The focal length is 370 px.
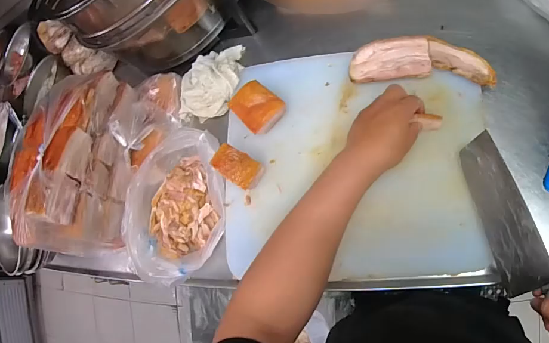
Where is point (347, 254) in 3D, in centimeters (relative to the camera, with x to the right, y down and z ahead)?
(9.8, 11.4, 48.6)

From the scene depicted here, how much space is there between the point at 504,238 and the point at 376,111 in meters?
0.230

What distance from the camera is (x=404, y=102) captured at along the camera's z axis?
43.7cm

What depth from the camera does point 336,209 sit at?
15.40 inches

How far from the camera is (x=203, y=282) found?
599 millimetres

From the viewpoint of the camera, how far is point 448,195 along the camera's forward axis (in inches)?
18.02

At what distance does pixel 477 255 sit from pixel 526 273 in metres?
0.085

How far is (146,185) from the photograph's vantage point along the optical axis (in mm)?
590

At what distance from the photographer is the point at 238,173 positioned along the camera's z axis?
511mm

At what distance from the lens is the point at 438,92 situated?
49.1cm

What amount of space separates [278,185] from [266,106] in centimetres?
11.7

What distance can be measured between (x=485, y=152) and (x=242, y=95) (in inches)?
13.86

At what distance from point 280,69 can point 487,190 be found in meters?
0.370

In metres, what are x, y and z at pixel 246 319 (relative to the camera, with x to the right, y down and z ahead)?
(-0.034, 0.139, 0.336)

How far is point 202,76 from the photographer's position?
613mm

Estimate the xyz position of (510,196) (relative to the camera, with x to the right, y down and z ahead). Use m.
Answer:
(0.278, 0.028, 0.371)

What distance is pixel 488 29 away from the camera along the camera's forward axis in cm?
52.6
